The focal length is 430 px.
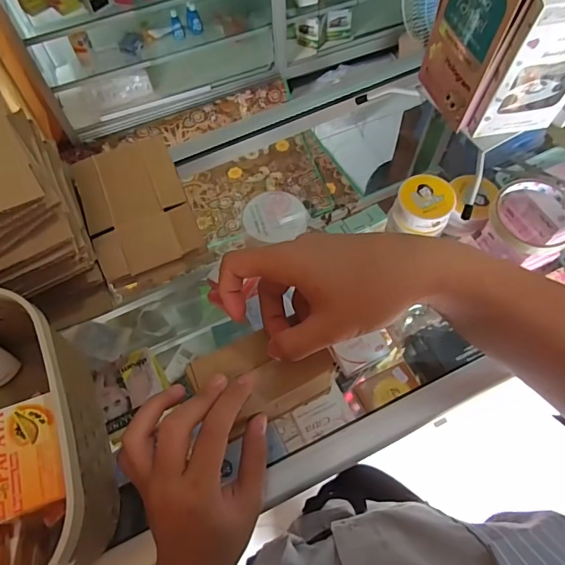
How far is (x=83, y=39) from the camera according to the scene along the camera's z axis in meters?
1.56

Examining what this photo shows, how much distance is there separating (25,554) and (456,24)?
0.51 m

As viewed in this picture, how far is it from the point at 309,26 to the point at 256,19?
399mm

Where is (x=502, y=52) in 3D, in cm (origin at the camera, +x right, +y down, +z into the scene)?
(16.1, -16.8, 32.5)

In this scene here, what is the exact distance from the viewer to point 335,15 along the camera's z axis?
184.8cm

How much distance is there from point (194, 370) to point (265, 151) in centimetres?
164.2

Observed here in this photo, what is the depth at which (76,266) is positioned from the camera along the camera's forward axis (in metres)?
0.37

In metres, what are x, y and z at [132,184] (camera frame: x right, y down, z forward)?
(-0.151, -0.096, 0.429)

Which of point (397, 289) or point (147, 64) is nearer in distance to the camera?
point (397, 289)

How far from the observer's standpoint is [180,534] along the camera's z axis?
27.3cm

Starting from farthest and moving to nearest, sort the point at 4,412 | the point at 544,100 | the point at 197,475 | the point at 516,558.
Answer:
the point at 544,100
the point at 4,412
the point at 197,475
the point at 516,558

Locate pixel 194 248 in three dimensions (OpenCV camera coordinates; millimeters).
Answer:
(-88, -32, 423)

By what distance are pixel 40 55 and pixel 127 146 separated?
1.69 m

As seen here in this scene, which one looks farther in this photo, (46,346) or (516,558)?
(46,346)

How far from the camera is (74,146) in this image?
68.62 inches

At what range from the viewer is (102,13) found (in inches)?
59.48

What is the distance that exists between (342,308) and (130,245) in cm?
24.7

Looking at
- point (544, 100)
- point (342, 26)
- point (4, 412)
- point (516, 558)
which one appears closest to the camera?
point (516, 558)

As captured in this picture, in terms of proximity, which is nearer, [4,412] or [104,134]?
[4,412]

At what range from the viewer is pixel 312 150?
72.02 inches

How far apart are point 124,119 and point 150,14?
1.314 feet

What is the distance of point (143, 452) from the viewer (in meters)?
0.27

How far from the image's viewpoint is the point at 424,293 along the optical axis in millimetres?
241
